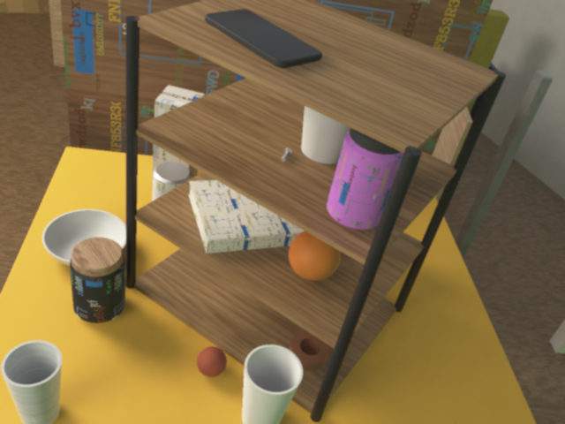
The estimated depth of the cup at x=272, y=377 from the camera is seven hundred seventy millimetres.
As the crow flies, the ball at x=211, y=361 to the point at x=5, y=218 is one thousand six hundred ninety-four millimetres.
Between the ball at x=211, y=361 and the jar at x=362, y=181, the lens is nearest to the jar.
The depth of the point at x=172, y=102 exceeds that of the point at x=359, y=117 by four hundred eighty-one millimetres.
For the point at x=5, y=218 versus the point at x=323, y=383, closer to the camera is the point at x=323, y=383.
